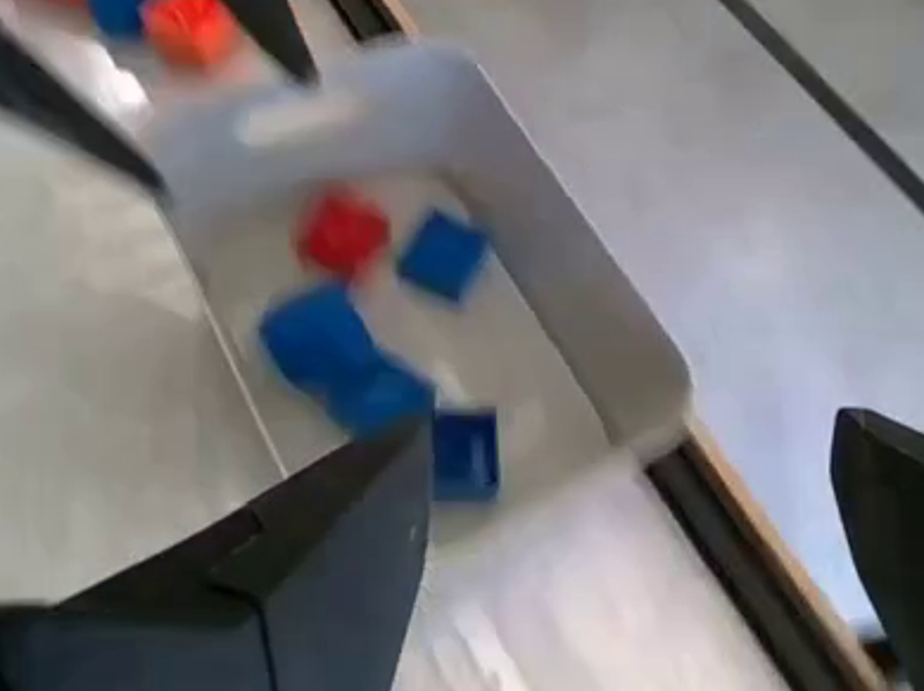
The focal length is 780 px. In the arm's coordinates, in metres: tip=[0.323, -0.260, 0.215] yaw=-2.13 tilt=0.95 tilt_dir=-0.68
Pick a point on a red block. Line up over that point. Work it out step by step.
Red block: at (345, 226)
Going straight down, the gripper lands at: (482, 676)
Error right in the image: about -0.073 m
Error up in the image: about 0.174 m
Image right, in the arm's axes = (cos(yaw), sin(yaw)) = (cos(-2.13), sin(-2.13)) = (-0.531, -0.848)
Image up, in the arm's axes = (-sin(yaw), cos(yaw)) = (0.848, -0.531)
Move = error right * image right + error up * image up = -0.073 * (-0.531, -0.848) + 0.174 * (0.848, -0.531) = (0.186, -0.030) m
Goal = tip + move = (0.323, -0.260) + (0.186, -0.030) = (0.509, -0.290) m
Distance to move = sqrt(0.186^2 + (-0.030)^2) = 0.188 m
Already lined up (within 0.02 m)? 0.188 >= 0.02, so no
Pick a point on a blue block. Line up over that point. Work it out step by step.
Blue block: at (440, 262)
Going straight down, the gripper lands at: (482, 676)
Error right in the image: about -0.031 m
Error up in the image: about 0.162 m
Image right, in the arm's axes = (cos(yaw), sin(yaw)) = (cos(-2.13), sin(-2.13)) = (-0.531, -0.848)
Image up, in the arm's axes = (-sin(yaw), cos(yaw)) = (0.848, -0.531)
Move = error right * image right + error up * image up = -0.031 * (-0.531, -0.848) + 0.162 * (0.848, -0.531) = (0.154, -0.060) m
Goal = tip + move = (0.323, -0.260) + (0.154, -0.060) = (0.477, -0.320) m
Distance to move = sqrt(0.154^2 + (-0.060)^2) = 0.165 m
Already lined up (within 0.02 m)? 0.165 >= 0.02, so no
